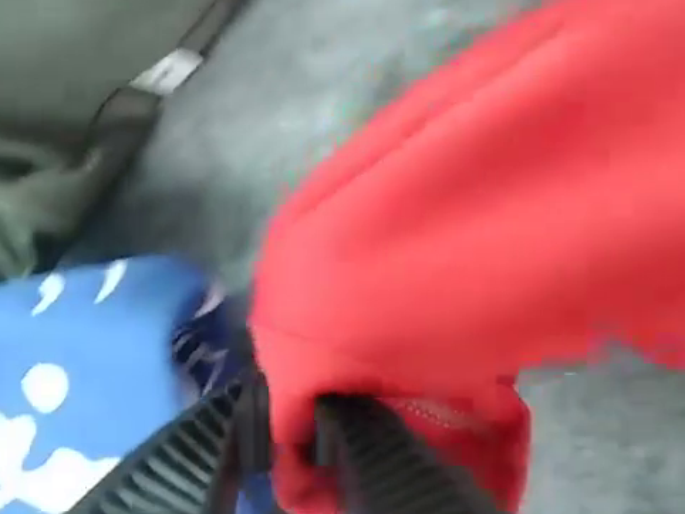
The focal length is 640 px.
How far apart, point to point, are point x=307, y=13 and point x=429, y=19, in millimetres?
Roughly 34mm.
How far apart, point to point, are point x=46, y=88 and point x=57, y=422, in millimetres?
Roughly 84mm.
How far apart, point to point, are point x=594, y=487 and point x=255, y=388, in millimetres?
Roughly 111mm.
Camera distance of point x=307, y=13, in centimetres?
Roughly 18.6cm.
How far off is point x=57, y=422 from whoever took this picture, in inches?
Roughly 5.4in.
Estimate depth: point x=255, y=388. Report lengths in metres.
Roughly 0.127m.
